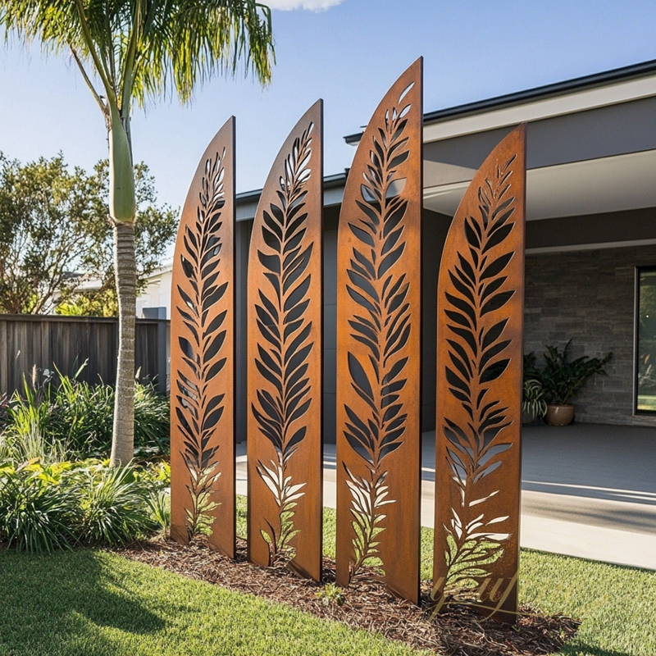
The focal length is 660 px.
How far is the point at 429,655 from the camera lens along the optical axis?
2.88 meters

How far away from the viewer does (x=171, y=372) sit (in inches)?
181

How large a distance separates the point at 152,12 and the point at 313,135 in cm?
302

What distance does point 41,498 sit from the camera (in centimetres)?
443

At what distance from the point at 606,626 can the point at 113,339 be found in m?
7.42

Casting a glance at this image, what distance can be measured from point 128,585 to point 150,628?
600 millimetres

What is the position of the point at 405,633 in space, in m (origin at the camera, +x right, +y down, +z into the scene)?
(0.37, 1.44, 3.12)

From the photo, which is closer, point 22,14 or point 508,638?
point 508,638

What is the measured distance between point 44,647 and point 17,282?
44.7 feet

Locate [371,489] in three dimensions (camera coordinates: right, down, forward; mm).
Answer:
(235, 862, 3523)

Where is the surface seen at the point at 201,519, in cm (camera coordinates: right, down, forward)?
(-86, 130, 446)

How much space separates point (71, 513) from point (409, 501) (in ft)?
7.93

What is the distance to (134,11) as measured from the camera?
19.2ft

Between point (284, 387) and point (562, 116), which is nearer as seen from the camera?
point (284, 387)

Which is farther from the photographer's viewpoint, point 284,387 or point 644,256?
point 644,256

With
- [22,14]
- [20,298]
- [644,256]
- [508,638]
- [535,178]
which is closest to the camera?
[508,638]

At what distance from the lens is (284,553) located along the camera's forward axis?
13.1ft

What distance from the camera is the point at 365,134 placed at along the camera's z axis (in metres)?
3.59

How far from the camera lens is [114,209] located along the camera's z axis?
5926 millimetres

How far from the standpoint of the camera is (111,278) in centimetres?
1595

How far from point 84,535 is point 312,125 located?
304 cm

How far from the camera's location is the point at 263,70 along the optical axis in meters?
6.57

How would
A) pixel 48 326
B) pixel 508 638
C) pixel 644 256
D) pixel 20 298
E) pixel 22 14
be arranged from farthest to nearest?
pixel 20 298 > pixel 644 256 > pixel 48 326 > pixel 22 14 > pixel 508 638
